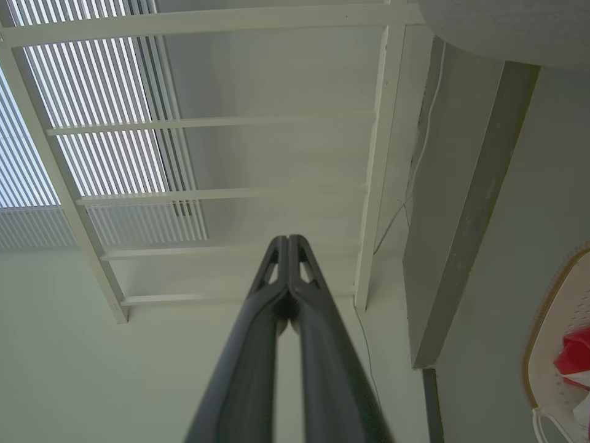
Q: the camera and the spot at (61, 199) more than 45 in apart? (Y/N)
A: N.
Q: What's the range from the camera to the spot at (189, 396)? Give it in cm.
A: 95.0
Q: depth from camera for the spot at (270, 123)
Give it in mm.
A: 727
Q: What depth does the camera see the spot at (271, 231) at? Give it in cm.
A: 112.6
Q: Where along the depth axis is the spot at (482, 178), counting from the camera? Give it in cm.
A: 67.0
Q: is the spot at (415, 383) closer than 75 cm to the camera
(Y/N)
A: N.
